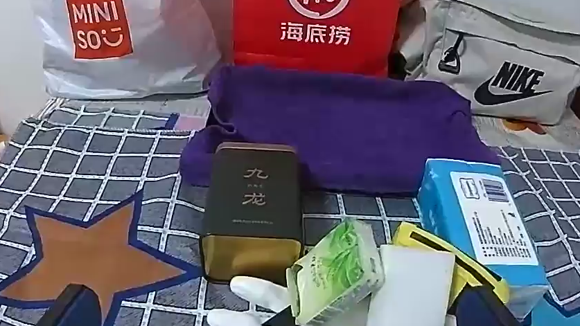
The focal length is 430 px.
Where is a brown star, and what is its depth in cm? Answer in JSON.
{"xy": [92, 261], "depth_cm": 35.1}
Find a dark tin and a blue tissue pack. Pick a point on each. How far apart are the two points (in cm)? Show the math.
Dark tin: pixel (253, 213), depth ~ 33.3 cm
Blue tissue pack: pixel (481, 220), depth ~ 35.0 cm
Offset in the image plane ~ 20.1 cm
Depth offset = 35.0 - 33.3 = 1.7 cm
Distance = sqrt(offset in the image plane**2 + depth offset**2) = sqrt(20.1**2 + 1.7**2) = 20.2 cm
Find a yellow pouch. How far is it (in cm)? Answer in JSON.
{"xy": [453, 254], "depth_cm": 27.6}
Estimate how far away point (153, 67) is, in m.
0.525
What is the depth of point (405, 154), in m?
0.508
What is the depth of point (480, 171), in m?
0.401
